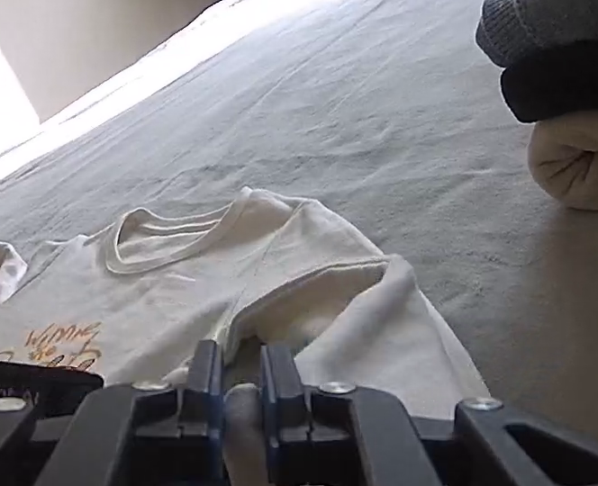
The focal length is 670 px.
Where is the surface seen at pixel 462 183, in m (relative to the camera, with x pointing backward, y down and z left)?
(-0.394, -0.035, -0.098)

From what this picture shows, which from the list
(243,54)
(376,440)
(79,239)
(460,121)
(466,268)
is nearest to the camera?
(376,440)

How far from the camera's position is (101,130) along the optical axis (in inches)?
46.77

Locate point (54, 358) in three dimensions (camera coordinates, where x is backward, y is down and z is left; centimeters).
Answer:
(-43.0, 8.1, 16.4)

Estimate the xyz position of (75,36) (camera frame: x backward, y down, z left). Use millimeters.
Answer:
(-2338, -773, 834)

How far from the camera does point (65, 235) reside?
695 millimetres

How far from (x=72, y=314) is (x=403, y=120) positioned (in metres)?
0.305

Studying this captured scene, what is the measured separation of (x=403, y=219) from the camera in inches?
15.49

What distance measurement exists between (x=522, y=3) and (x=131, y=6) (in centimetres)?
249.5

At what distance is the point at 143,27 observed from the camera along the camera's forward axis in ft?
8.383

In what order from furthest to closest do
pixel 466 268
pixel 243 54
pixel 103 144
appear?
pixel 243 54 > pixel 103 144 > pixel 466 268

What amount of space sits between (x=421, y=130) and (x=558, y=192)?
0.635 feet

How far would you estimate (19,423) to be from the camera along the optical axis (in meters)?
0.081

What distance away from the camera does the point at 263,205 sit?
1.561 feet

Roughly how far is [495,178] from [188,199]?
0.315 meters

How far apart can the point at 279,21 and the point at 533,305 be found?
1183 mm

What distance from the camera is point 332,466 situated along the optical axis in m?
0.094

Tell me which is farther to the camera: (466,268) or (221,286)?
(221,286)

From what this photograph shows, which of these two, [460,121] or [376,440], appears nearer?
[376,440]

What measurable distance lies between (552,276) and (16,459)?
25.6 cm

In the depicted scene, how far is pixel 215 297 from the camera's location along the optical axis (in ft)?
1.322

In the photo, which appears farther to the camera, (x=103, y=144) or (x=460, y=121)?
(x=103, y=144)

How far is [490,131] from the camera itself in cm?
43.7
